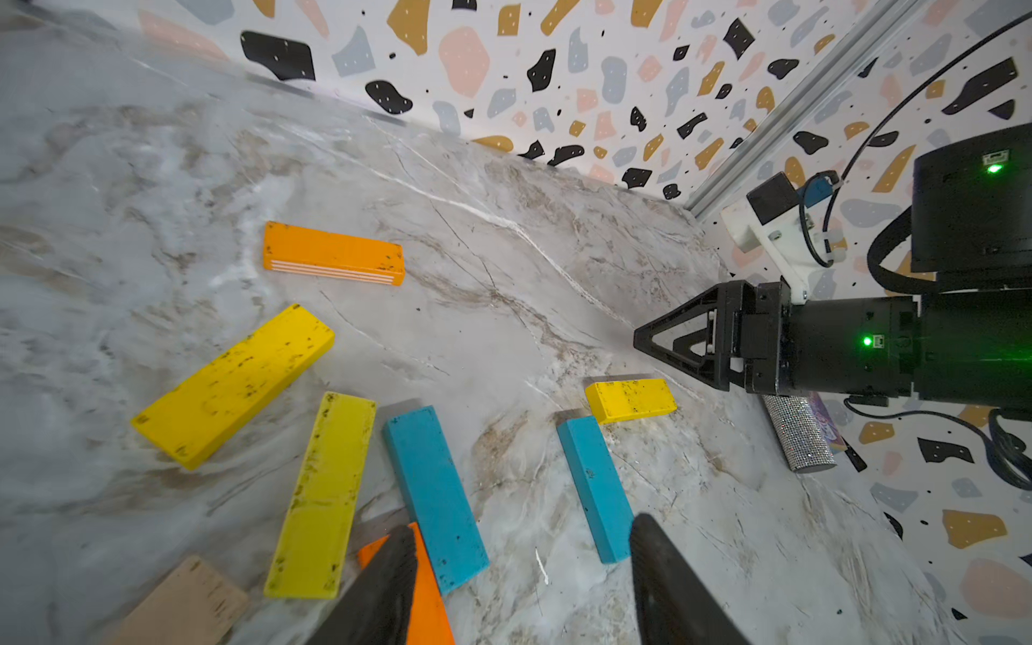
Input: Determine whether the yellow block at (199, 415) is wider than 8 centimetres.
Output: nope
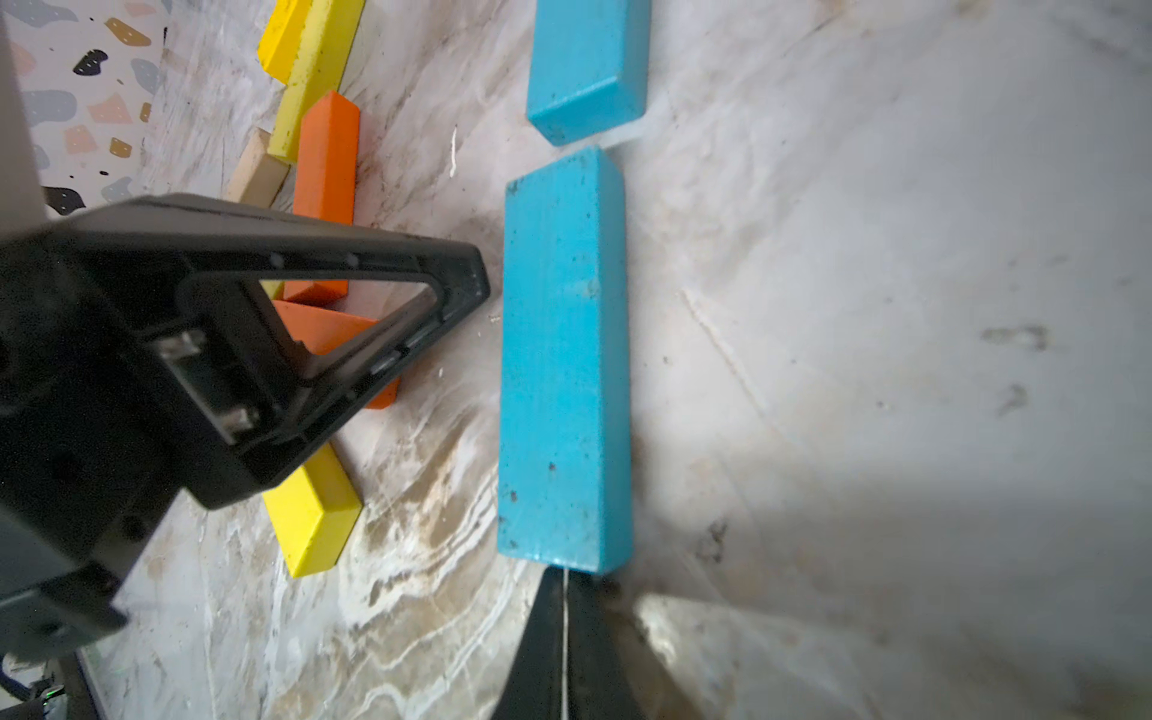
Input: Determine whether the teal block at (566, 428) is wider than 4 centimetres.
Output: nope
